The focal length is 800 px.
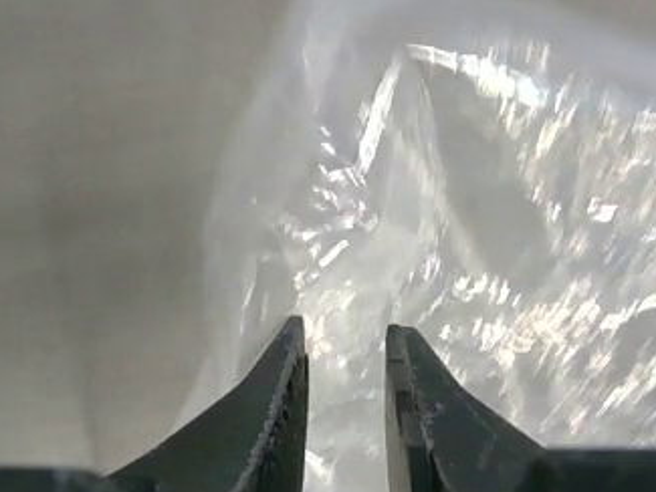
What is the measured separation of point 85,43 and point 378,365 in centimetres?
11.0

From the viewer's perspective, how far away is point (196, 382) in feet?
0.647

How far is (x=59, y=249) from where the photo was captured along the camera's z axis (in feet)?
0.591

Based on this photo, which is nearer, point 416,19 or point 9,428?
point 9,428

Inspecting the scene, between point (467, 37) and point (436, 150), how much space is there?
0.032 metres

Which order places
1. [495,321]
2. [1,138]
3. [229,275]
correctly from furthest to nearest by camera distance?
[495,321] > [229,275] > [1,138]

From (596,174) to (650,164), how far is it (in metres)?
0.022

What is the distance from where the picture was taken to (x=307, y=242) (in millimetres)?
203

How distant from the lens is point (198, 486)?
0.078 meters

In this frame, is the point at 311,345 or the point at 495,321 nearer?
the point at 311,345

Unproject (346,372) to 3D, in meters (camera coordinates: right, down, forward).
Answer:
(0.005, 0.034, 0.213)

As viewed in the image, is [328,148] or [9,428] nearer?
[9,428]

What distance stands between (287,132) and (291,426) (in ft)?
0.367

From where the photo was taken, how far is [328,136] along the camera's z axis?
201 mm

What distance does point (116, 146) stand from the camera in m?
0.182

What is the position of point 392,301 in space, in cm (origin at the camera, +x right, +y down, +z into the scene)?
(1.8, 1.5, 21.5)

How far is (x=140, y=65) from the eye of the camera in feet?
0.594

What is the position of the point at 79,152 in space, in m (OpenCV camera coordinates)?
(-0.055, -0.021, 0.179)

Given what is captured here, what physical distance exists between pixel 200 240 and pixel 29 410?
54 millimetres

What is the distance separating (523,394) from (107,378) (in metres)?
0.122

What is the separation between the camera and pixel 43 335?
0.182m

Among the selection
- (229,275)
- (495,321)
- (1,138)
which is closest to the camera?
(1,138)

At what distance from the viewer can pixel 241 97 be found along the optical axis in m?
0.191
